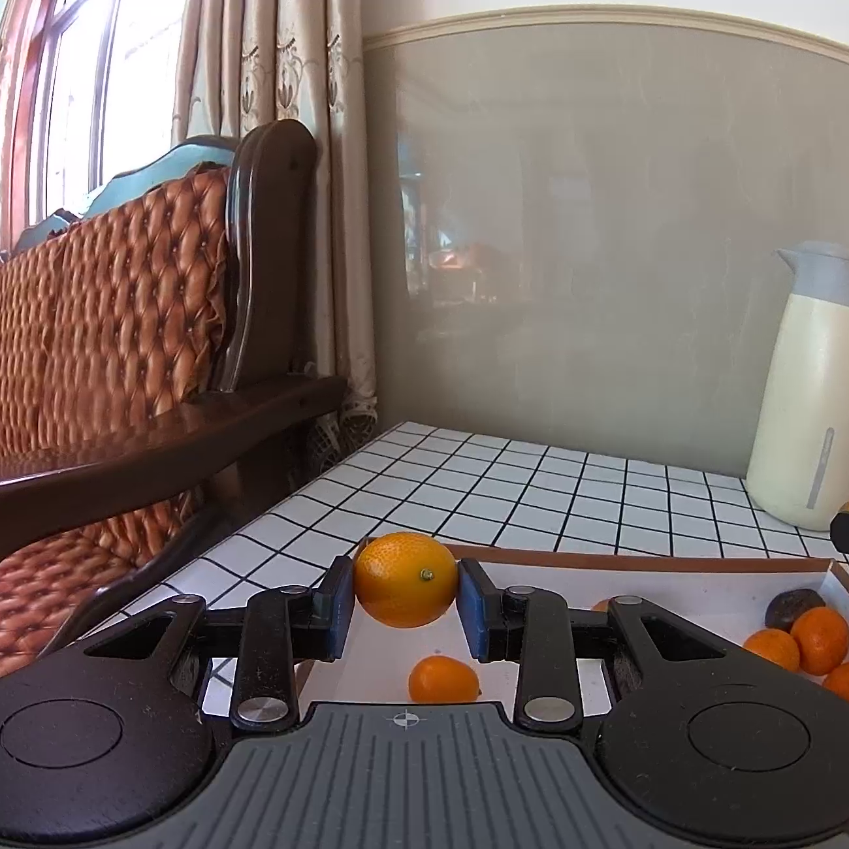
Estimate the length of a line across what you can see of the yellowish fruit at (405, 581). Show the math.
True span ≈ 3.0 cm
Opposite edges: (405, 531), (405, 627)
Span in pixels = 627 − 531 = 96 px
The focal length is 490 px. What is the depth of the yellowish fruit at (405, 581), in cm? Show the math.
Depth = focal length × true span ÷ span in pixels = 490 × 3.0 ÷ 96 = 15.3 cm
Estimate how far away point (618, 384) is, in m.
0.546
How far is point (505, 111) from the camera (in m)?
0.490
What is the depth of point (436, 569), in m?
0.143
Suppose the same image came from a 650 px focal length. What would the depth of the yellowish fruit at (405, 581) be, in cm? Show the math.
Depth = focal length × true span ÷ span in pixels = 650 × 3.0 ÷ 96 = 20.3 cm
